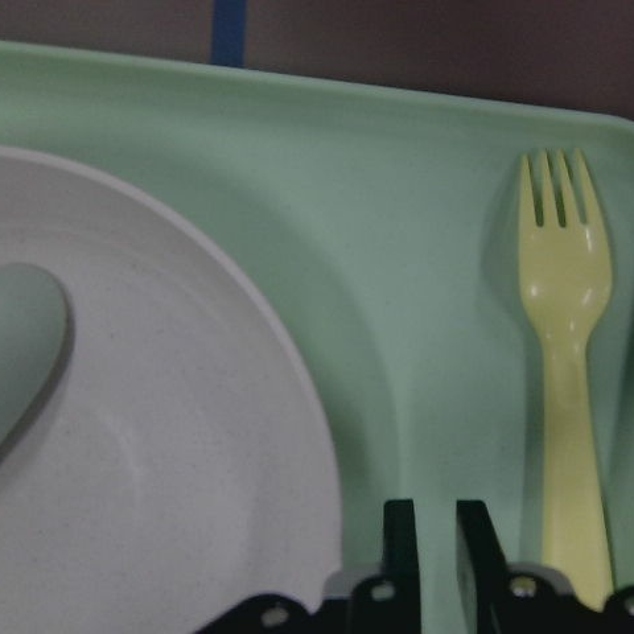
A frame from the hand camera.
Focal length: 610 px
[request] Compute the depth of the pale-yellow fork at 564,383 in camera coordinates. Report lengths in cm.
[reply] 17.9 centimetres
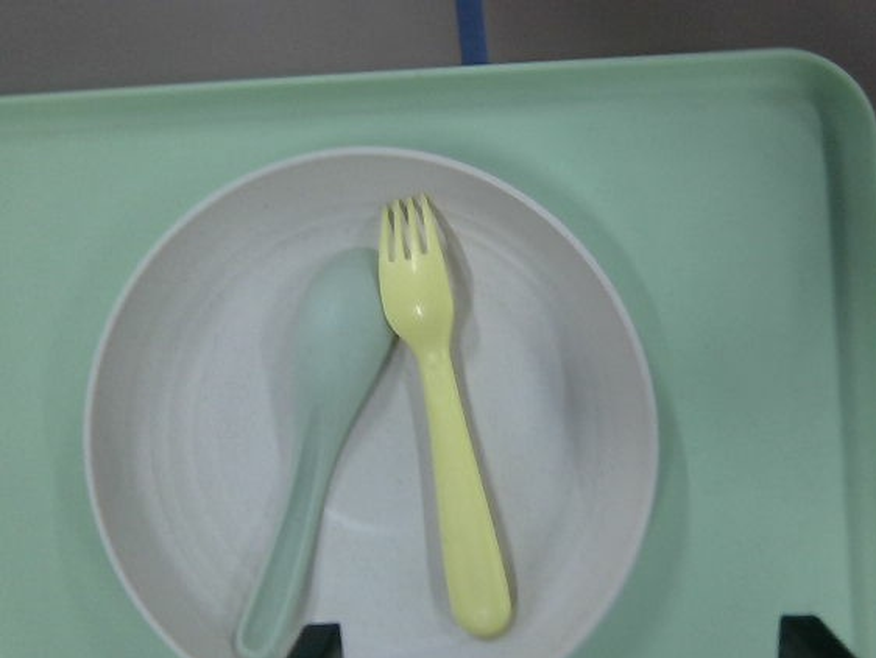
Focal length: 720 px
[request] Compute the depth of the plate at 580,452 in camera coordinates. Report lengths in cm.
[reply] 27.2 centimetres
